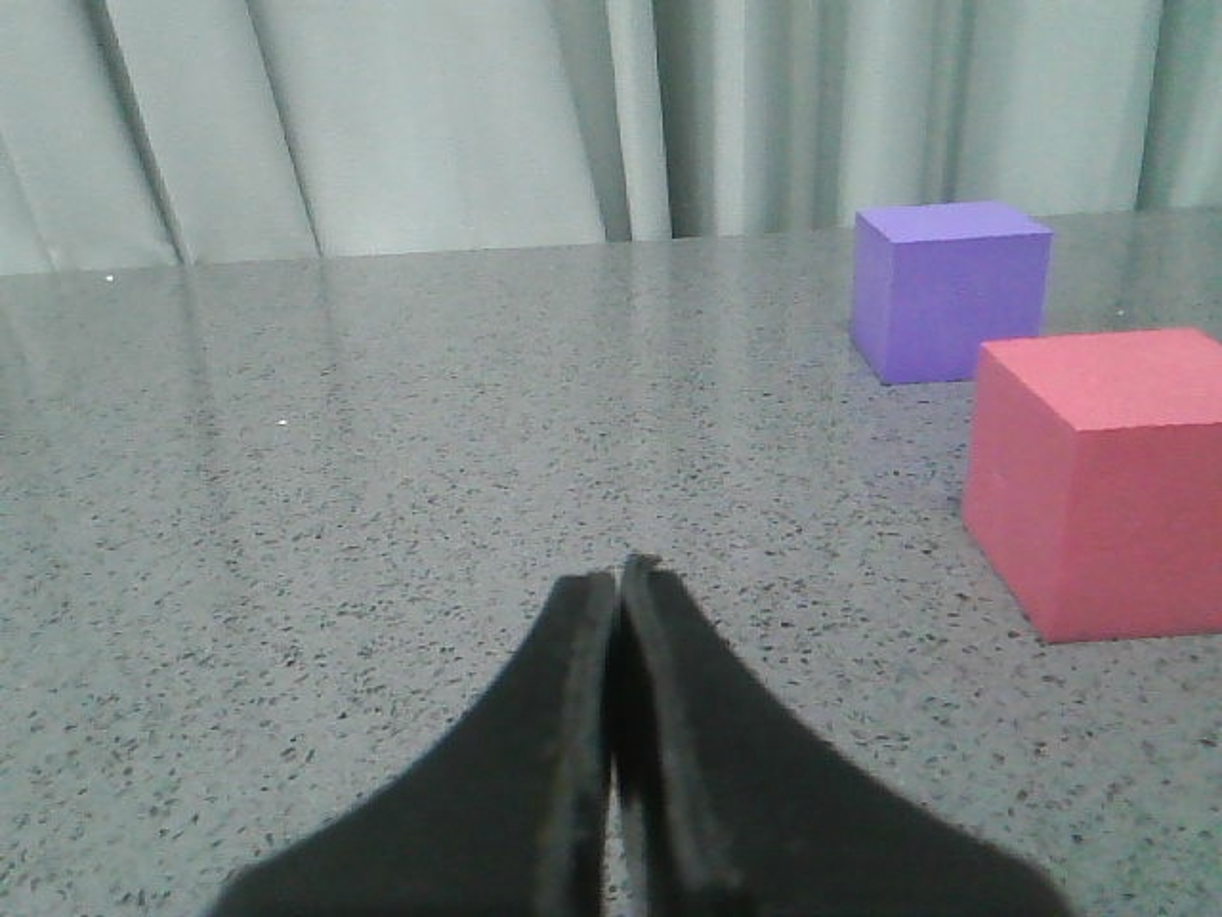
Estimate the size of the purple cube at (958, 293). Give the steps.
True size ≈ 7.8 cm
Edge pixels: (854, 293), (1043, 293)
Apparent size = 1043 − 854 = 189 px
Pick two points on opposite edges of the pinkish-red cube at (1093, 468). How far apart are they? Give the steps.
True size ≈ 8.1 cm
Edge pixels: (1093, 335), (1093, 639)
Apparent size = 639 − 335 = 304 px
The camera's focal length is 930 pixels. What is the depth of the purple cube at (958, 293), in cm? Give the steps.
Distance = focal length × true size ÷ apparent size = 930 × 7.8 ÷ 189 = 38.4 cm
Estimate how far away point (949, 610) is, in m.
0.25
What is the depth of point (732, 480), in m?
0.32
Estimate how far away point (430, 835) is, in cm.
6.3
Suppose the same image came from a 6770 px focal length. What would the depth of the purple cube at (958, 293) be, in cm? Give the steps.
Distance = focal length × true size ÷ apparent size = 6770 × 7.8 ÷ 189 = 279.4 cm
